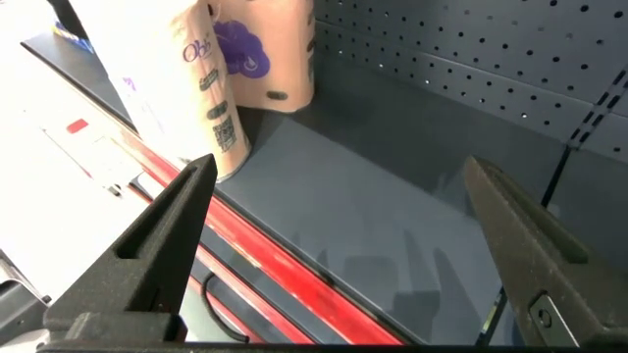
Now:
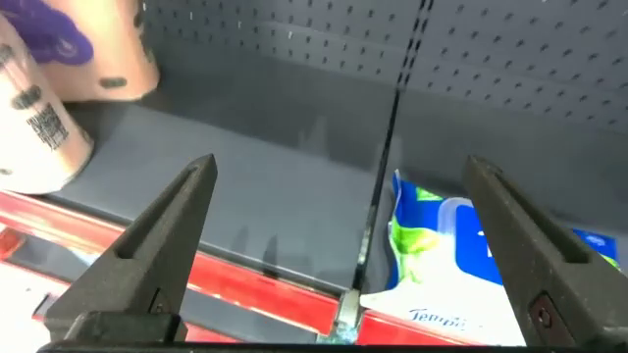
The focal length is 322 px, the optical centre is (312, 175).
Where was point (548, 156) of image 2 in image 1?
out of view
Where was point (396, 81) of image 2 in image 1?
[569, 137]
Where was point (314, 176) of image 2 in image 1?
[446, 228]
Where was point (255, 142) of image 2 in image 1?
[391, 177]
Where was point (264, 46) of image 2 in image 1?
[418, 77]
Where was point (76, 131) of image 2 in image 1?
[241, 137]
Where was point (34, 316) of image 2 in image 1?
hidden
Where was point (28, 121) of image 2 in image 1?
[214, 128]
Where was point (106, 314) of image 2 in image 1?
on the gripper
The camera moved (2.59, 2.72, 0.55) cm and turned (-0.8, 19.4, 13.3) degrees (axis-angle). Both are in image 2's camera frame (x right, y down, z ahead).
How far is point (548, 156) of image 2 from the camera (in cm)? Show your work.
In image 1: out of view, so can't triangulate
Depth by eye ≈ 36.6 cm
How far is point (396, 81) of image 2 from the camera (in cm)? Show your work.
In image 1: (569, 137)
Lens distortion: small
With the camera's turn undone = (569, 137) rotated by (0.8, -19.4, -13.3) degrees = (413, 102)
Shift in y = 102 - 81 = 21 px
Pixels from centre = 102 - 175 = -73 px
Depth = (focal length * move down - pixels from centre * move ahead) / shift = (322 * 2.72 - (-73) * 0.55) / 21 = (875.84 - (-40.15)) / 21 = 915.99 / 21 = 43.6 cm
